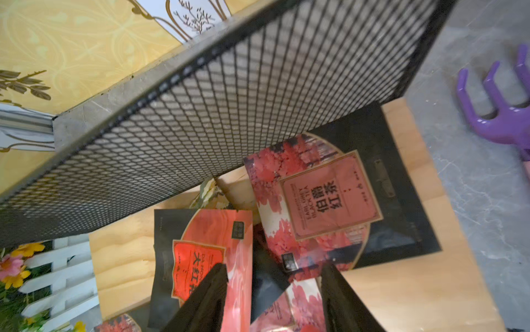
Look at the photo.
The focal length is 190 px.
can see the overlapping tea bags ... Yes.
